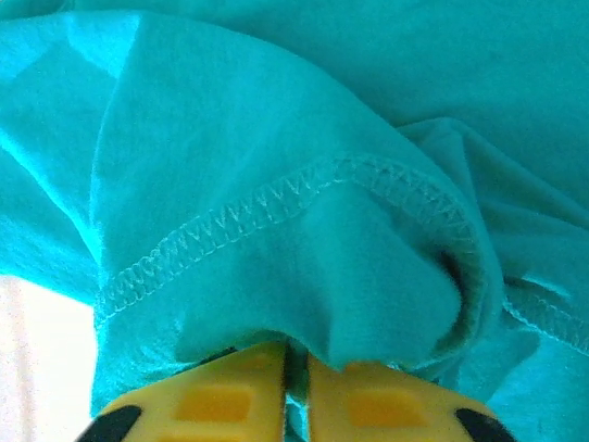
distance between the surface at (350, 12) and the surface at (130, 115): 81 mm
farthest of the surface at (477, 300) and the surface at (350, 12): The surface at (350, 12)
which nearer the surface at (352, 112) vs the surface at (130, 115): The surface at (352, 112)
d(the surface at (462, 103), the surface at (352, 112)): 47 mm
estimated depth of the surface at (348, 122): 94 mm
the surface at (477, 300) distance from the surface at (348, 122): 48 mm
